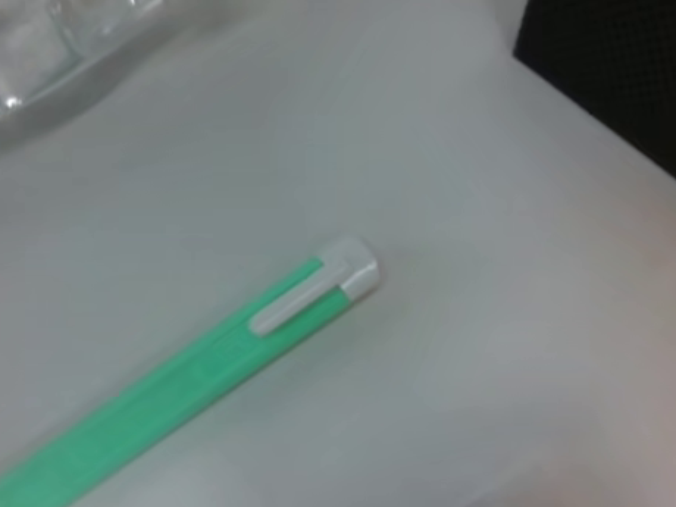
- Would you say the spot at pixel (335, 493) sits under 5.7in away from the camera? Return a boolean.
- false
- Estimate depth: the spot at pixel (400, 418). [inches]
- 9.0in
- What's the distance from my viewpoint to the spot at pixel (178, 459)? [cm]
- 22.7cm
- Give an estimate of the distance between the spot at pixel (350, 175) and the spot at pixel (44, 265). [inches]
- 3.4in
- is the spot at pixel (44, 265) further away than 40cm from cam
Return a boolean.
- false
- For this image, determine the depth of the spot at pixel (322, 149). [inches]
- 9.8in
